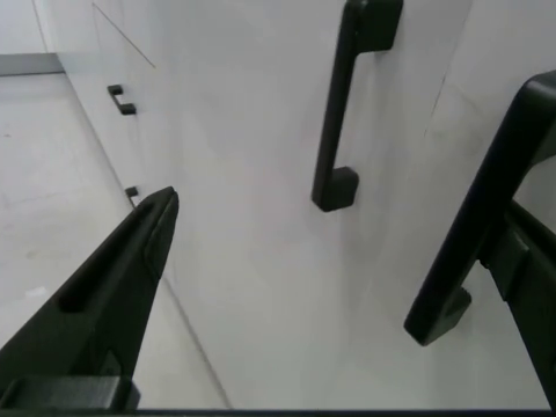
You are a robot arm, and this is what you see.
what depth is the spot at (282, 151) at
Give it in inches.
Somewhere near 9.5 inches.
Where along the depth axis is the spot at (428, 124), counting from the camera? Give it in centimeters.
Roughly 13.6 centimeters from the viewpoint.
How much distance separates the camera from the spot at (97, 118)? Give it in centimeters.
Its depth is about 105.0 centimeters.
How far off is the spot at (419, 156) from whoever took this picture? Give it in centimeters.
Its depth is about 14.2 centimeters.
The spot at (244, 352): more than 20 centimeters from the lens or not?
Yes
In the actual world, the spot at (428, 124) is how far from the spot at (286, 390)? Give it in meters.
~0.288 meters
